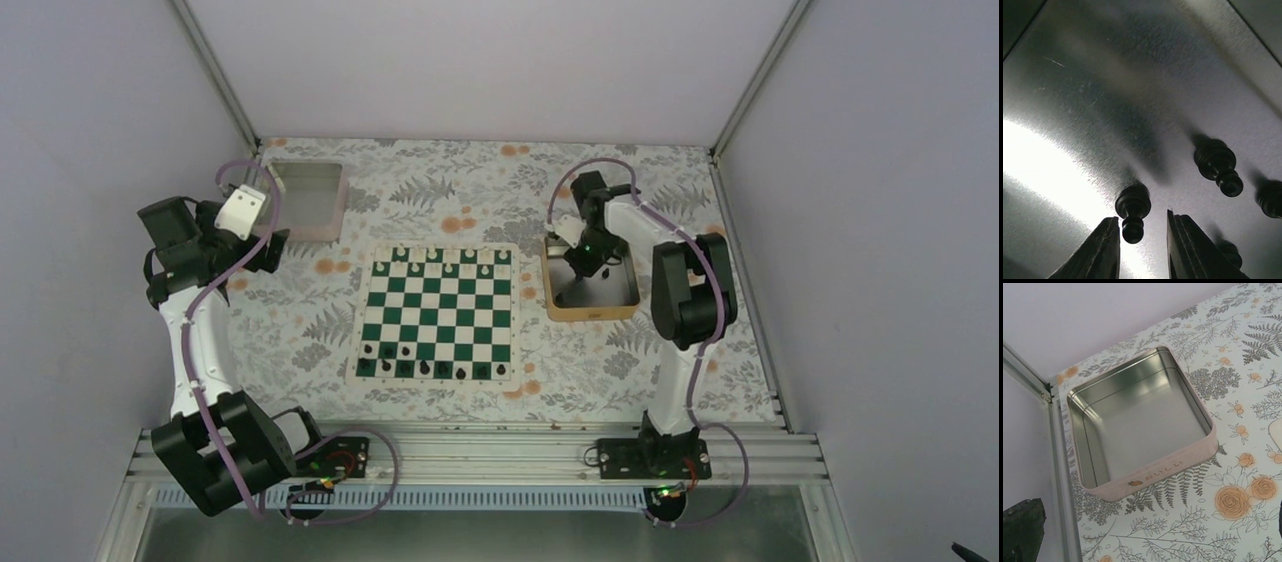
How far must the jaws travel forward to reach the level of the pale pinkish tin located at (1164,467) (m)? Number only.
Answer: 0.19
